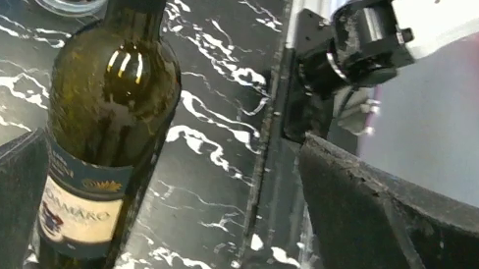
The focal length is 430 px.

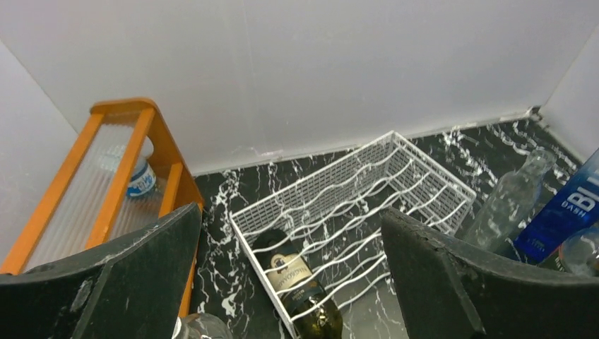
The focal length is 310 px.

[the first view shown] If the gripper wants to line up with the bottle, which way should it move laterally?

left

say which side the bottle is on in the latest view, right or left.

right

